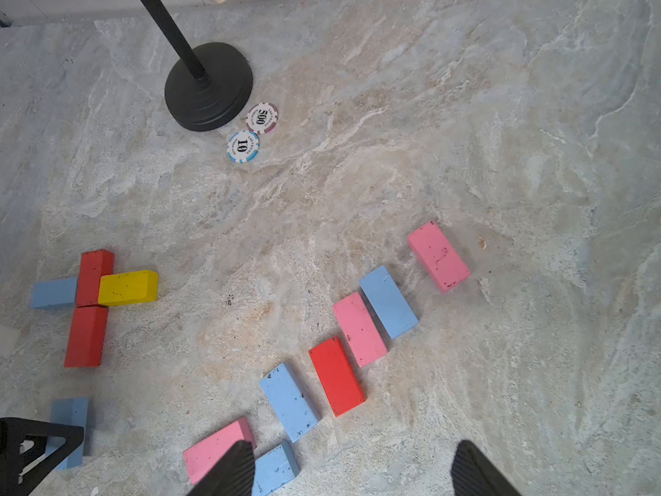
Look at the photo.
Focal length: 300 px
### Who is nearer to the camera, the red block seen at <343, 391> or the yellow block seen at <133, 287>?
Closer: the red block

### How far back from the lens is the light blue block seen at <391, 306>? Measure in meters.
It's roughly 0.273 m from the lens.

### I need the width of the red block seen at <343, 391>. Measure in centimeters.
2.9 cm

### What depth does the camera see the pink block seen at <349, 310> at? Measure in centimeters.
It's roughly 28.0 cm from the lens.

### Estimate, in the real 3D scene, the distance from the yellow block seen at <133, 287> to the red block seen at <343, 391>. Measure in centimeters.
Straight line: 25.3 cm.

